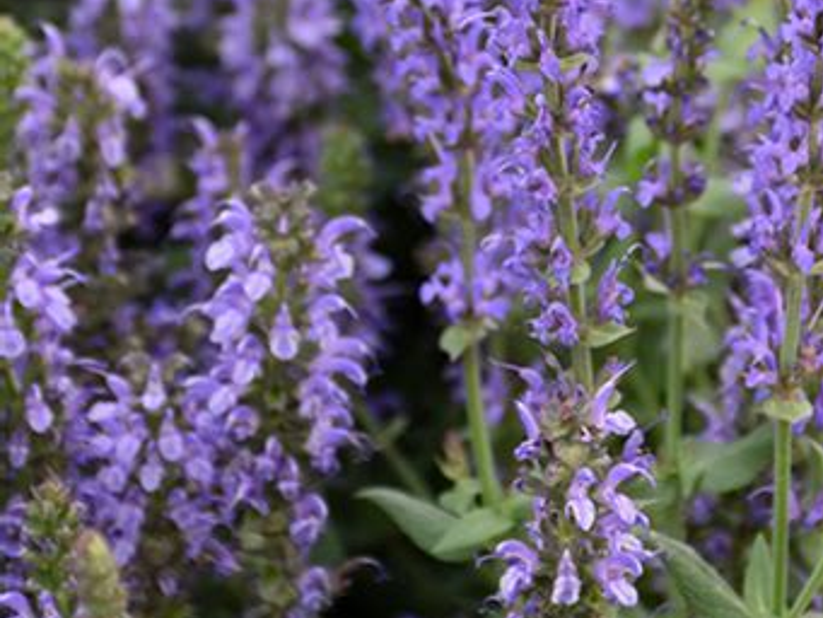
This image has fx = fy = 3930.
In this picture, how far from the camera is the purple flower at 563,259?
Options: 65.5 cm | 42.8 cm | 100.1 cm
65.5 cm
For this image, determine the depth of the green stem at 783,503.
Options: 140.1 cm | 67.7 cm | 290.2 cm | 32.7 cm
67.7 cm
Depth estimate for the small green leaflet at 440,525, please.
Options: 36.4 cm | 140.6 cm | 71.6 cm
71.6 cm
